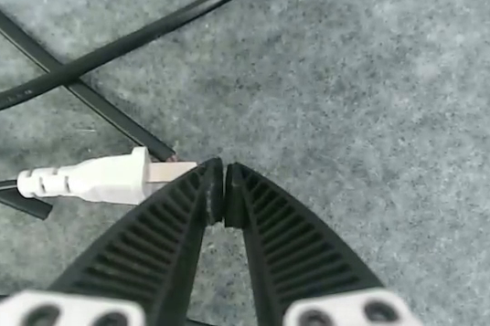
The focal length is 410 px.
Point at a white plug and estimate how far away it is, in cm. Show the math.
Pixel: (101, 180)
Opposite edges: (102, 157), (112, 203)
Size in the image = √((112 − 102)² + (203 − 157)²) = 47 px
True size ≈ 1.4 cm
Distance from the camera = focal length × true size / size in the image = 410 × 1.4 / 47 = 12.2 cm
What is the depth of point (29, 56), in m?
0.138
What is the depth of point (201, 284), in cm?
14.3
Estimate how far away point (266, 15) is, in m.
0.144
